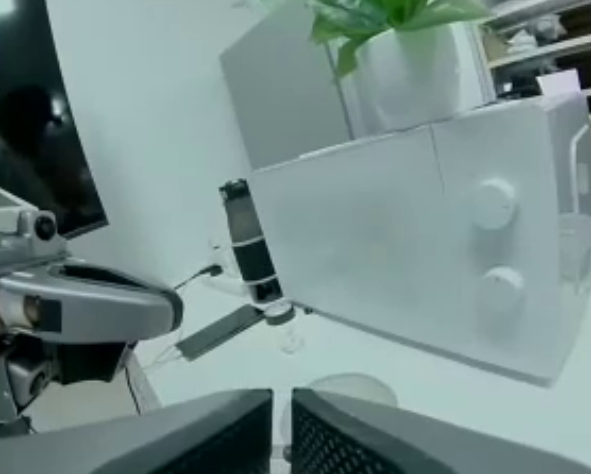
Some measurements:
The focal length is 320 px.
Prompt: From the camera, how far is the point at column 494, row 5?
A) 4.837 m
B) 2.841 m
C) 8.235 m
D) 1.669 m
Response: B)

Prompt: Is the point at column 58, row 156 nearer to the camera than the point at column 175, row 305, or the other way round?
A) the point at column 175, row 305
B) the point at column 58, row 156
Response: A)

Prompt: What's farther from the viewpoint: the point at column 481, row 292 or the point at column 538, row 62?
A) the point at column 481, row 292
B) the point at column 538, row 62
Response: B)

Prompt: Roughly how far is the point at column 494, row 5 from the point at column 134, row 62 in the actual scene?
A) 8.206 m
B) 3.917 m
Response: B)

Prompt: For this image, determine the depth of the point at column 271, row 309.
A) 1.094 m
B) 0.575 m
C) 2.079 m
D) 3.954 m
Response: B)

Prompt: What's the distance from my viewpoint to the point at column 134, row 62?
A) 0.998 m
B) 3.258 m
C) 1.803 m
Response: A)

